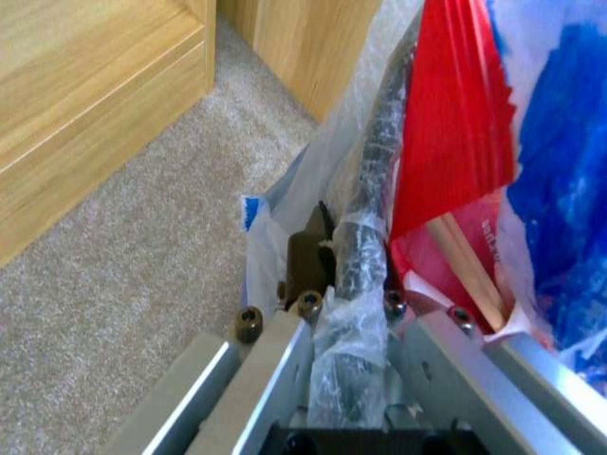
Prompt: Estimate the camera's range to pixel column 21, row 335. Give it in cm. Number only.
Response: 30.2

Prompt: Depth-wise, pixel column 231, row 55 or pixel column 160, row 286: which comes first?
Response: pixel column 160, row 286

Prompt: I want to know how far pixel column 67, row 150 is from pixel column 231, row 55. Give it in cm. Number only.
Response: 25.7

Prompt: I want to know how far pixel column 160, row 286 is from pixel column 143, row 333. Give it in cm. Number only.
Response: 4.1

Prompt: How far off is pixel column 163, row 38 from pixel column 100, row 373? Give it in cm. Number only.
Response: 27.5

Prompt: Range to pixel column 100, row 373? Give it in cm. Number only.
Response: 31.2

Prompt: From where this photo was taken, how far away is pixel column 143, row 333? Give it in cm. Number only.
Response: 33.3

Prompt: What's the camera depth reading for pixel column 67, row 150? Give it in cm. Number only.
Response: 29.9

